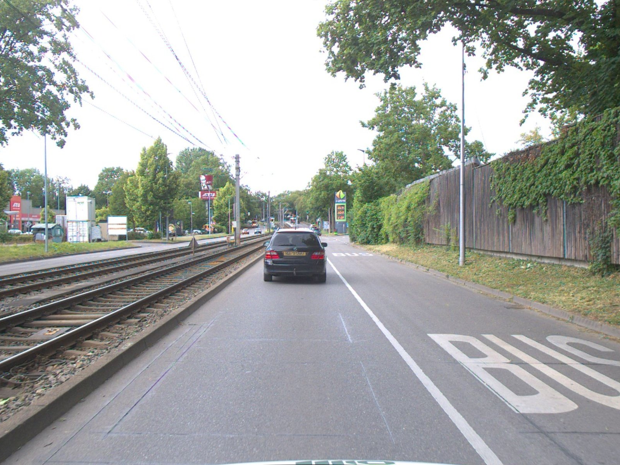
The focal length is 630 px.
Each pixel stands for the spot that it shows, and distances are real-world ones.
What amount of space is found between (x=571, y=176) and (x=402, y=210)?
807 inches

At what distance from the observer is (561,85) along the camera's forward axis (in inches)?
707

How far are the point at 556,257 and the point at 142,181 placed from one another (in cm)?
6238

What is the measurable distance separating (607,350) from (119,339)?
6.27 meters

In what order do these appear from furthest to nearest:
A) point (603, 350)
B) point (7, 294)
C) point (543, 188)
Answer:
1. point (543, 188)
2. point (7, 294)
3. point (603, 350)

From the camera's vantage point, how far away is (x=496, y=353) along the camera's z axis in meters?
7.70

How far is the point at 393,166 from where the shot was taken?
160ft

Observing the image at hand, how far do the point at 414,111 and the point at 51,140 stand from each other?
91.6 ft

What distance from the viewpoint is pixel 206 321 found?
32.7ft

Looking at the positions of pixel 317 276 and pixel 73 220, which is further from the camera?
pixel 73 220

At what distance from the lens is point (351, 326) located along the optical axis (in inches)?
386

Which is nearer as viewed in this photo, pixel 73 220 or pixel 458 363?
pixel 458 363

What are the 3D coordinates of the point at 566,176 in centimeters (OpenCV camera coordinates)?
(597, -123, 1452)

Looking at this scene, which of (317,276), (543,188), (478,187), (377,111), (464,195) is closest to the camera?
(543,188)

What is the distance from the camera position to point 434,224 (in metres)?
29.7

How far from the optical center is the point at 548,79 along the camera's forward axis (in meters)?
17.7

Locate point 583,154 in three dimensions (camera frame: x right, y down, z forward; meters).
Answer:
(6.08, -1.64, 13.88)

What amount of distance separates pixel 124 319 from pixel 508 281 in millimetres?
9752

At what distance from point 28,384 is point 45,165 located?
3682 cm

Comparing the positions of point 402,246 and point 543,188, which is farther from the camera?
point 402,246

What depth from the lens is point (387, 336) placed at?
29.2 feet

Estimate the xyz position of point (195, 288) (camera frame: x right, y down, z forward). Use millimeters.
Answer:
(-2785, 1293, 15193)

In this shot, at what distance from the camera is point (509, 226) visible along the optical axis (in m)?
19.3
